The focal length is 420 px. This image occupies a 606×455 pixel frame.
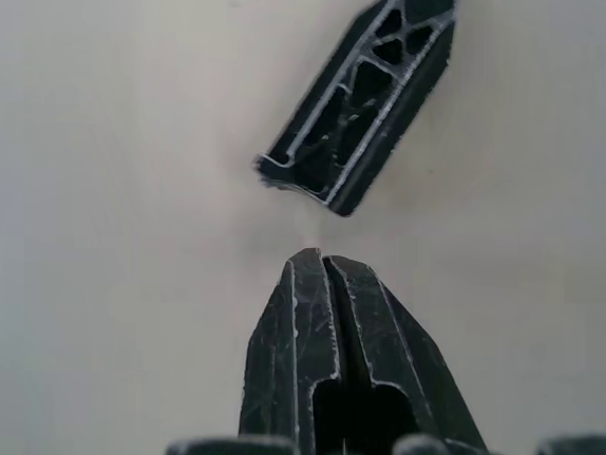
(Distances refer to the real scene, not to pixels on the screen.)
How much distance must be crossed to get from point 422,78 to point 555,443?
0.083m

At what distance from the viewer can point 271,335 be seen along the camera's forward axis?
68 millimetres

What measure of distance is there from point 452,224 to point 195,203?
0.073 m

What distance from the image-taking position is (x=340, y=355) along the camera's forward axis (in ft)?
0.204

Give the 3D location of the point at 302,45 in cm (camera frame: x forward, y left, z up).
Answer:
(11.5, 0.0, 5.1)

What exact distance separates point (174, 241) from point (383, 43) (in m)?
0.081

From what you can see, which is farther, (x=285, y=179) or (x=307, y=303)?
(x=285, y=179)

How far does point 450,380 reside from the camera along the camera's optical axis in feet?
0.209

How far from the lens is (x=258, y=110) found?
4.68 inches

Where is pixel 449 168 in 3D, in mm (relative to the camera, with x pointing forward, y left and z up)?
(106, -37, 15)

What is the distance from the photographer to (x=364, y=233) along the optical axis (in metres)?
0.110

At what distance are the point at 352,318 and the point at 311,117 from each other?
0.058 metres

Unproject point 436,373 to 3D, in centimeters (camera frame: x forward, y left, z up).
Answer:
(6.3, -2.0, -2.2)

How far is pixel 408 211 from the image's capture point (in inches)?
4.22

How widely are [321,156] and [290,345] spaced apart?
0.057 m

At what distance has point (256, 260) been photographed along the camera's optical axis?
0.388 feet

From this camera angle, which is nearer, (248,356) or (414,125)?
(248,356)

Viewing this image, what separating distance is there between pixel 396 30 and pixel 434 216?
4.9 centimetres

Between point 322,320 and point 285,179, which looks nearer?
point 322,320

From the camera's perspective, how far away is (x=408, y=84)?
103mm

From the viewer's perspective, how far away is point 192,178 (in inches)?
4.91
